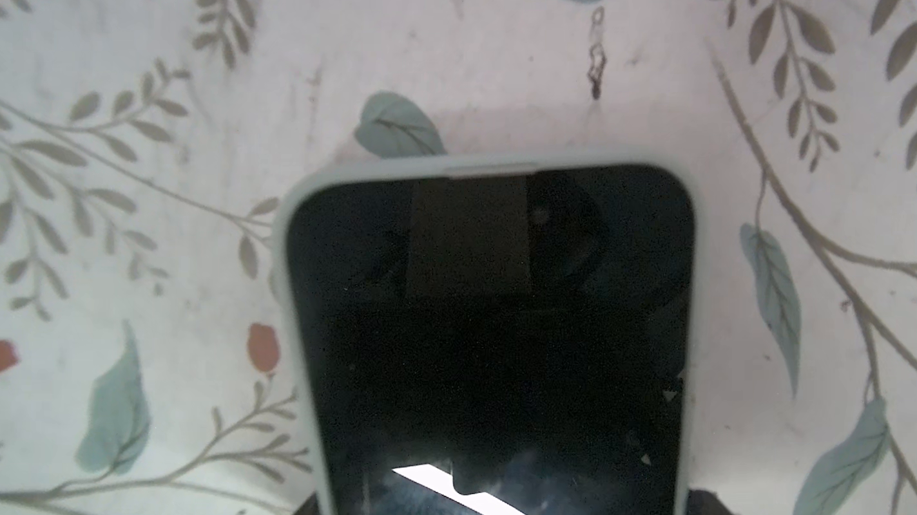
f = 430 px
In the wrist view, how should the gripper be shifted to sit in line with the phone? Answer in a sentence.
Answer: Translate 0.2 inches to the left and 1.6 inches up.
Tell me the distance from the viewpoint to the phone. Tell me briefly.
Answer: 3.0 inches or so.
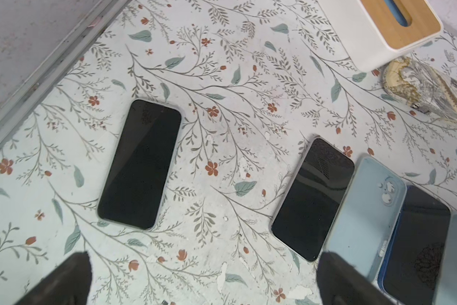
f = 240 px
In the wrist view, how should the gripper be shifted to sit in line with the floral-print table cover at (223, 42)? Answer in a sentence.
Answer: Translate 0.9 inches to the right and 1.0 inches up.
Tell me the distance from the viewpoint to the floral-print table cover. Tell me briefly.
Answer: 14.9 inches or so.
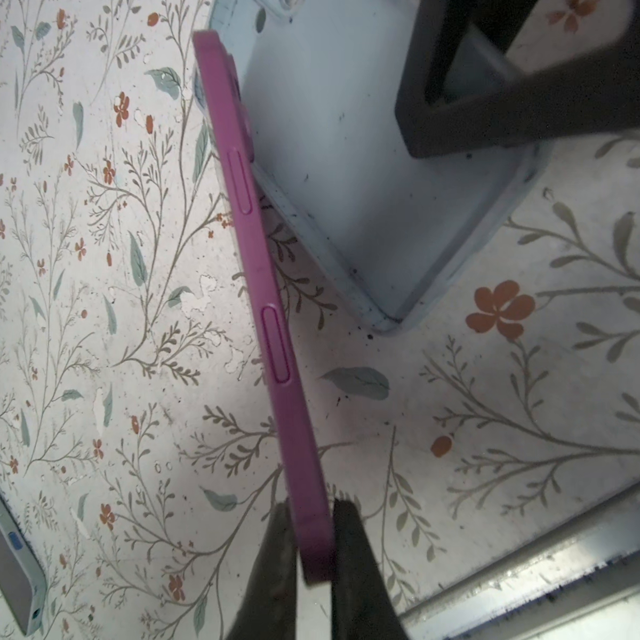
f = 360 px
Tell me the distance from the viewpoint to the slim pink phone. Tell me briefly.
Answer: 3.0 inches or so.
